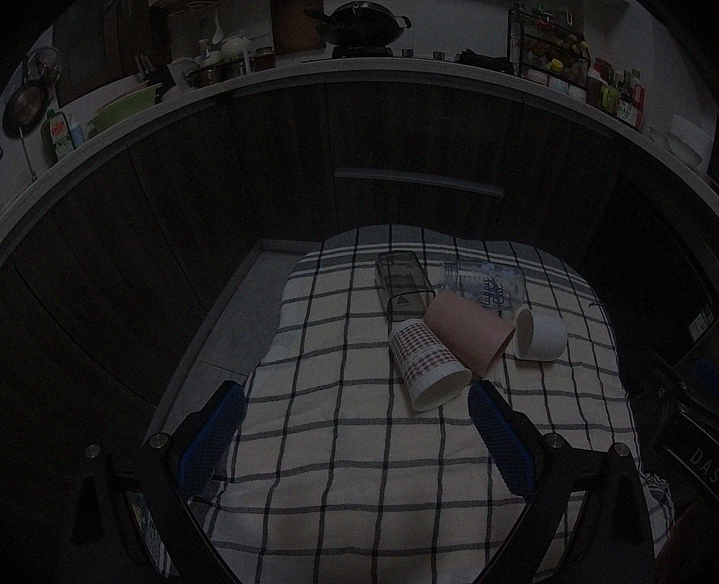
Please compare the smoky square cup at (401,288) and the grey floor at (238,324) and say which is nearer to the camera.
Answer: smoky square cup
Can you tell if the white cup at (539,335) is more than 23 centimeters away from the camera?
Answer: Yes.
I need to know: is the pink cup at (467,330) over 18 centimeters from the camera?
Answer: Yes.
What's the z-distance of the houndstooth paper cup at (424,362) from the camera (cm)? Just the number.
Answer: 27.6
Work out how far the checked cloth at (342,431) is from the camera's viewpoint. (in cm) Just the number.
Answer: 28.8
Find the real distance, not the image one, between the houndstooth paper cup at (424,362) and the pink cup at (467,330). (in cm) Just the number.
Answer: 7.1
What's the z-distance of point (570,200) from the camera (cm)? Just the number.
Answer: 70.8
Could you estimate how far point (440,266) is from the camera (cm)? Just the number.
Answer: 45.9
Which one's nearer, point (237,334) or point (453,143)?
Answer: point (453,143)
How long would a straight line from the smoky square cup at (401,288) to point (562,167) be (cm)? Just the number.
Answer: 80.8
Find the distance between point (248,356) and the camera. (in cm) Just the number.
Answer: 91.5
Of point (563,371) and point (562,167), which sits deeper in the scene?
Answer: point (562,167)
